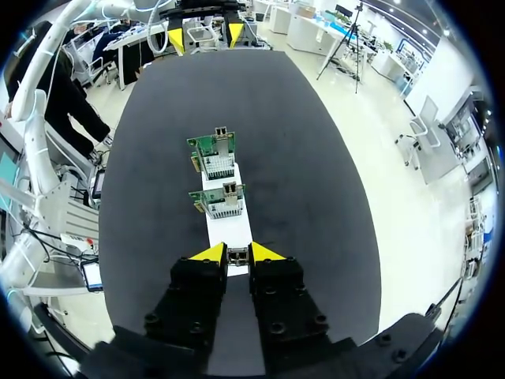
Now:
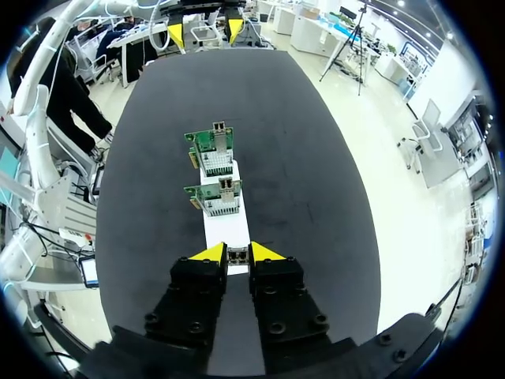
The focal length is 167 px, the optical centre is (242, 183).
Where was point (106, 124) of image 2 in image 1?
[104, 127]
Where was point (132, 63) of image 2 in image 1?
[128, 65]
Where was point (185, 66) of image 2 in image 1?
[184, 69]
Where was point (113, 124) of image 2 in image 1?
[111, 127]
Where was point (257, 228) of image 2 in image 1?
[259, 229]
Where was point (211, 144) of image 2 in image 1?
[213, 149]
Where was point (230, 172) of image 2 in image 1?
[232, 175]
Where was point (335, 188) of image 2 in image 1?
[334, 188]
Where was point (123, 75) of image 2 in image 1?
[120, 77]
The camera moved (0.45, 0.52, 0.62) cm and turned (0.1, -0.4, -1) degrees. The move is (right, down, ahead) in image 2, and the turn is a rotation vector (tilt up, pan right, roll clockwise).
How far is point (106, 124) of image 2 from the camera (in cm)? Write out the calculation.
Same point in image 1: (104, 127)
Lens distortion: too large to triangulate
Depth by eye ~ 110.4 cm
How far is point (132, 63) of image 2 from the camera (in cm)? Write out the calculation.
Same point in image 1: (128, 65)
Lens distortion: too large to triangulate
Depth by eye ~ 142.5 cm
